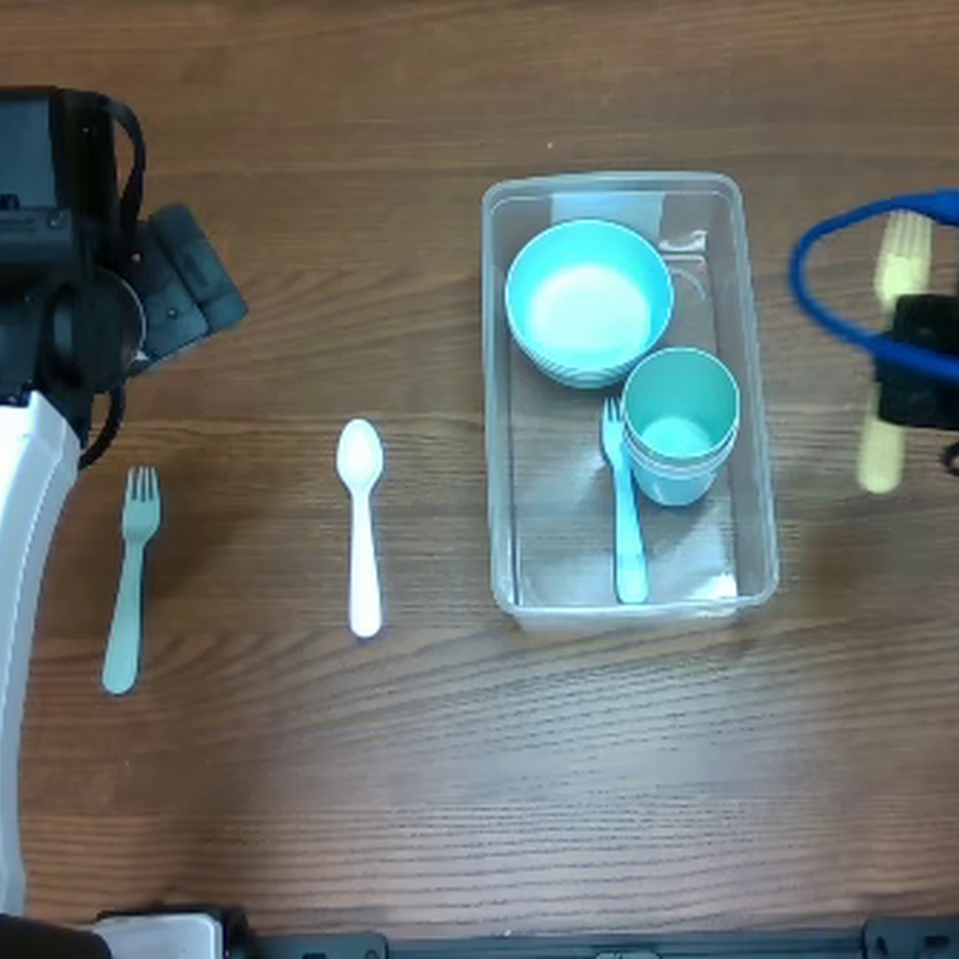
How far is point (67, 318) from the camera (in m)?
0.482
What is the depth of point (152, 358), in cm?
65.8
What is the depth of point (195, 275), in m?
0.678
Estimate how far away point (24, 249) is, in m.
0.526
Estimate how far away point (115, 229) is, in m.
0.565
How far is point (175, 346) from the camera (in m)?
0.660
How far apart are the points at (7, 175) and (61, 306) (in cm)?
7.6
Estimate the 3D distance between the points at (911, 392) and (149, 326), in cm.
38.3
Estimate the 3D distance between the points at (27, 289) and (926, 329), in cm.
41.0
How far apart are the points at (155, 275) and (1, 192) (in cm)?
13.4
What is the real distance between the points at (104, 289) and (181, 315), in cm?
14.4
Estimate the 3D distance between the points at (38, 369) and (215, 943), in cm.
35.5
